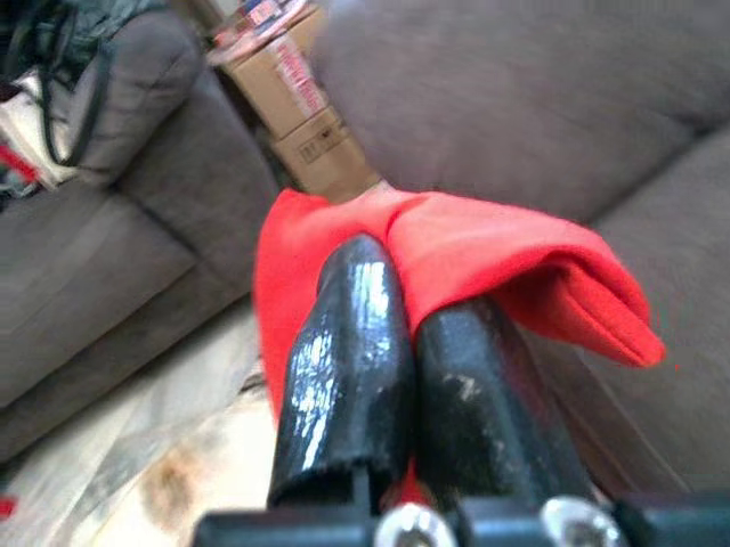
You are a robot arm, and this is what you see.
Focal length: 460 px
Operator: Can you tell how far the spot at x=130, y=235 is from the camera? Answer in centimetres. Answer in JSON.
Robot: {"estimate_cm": 84.6}
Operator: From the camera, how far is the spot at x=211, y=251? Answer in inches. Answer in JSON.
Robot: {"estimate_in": 36.6}
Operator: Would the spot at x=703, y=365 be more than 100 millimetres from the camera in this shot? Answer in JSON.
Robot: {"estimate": true}
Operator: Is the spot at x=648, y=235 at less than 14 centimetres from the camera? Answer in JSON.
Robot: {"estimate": false}
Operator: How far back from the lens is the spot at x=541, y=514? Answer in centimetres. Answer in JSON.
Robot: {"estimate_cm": 5.3}
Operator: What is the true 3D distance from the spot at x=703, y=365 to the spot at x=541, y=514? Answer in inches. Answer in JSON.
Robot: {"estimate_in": 8.1}
